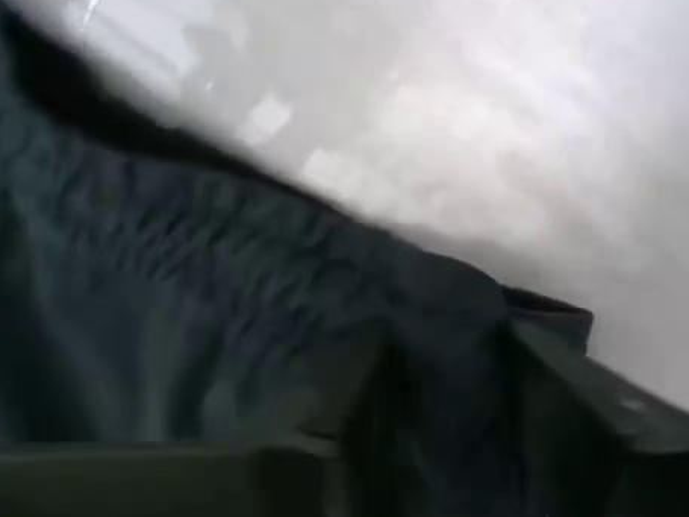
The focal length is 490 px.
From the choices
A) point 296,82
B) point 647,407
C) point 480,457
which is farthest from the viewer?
point 296,82

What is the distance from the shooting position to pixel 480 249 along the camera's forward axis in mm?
116

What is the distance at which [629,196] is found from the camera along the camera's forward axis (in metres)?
0.099

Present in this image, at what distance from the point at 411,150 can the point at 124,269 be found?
8.7 centimetres

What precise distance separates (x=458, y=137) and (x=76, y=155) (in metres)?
0.111

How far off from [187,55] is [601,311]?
0.467ft

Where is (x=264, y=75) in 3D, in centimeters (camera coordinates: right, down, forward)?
(-2.3, -5.3, 14.4)

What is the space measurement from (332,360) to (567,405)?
0.128 feet

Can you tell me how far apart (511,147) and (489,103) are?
0.012 metres

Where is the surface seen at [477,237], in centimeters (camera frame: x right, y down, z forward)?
(3.3, -0.5, 11.7)

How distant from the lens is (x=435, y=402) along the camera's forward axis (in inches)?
3.95

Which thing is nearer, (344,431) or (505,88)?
(344,431)

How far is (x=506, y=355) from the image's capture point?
0.103 meters

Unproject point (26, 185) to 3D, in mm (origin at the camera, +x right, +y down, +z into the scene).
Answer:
(-96, -22, 161)

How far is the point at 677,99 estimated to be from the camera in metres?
0.093

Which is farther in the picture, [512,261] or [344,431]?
[512,261]

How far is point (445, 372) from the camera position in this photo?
10.0 centimetres

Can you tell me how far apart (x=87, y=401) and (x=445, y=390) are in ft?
0.376

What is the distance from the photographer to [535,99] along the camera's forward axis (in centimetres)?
10.7

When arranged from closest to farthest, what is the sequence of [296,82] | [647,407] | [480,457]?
[647,407] < [480,457] < [296,82]

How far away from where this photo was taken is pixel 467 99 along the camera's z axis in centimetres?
11.5

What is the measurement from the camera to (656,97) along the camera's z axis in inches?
3.72

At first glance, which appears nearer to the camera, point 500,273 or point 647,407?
point 647,407
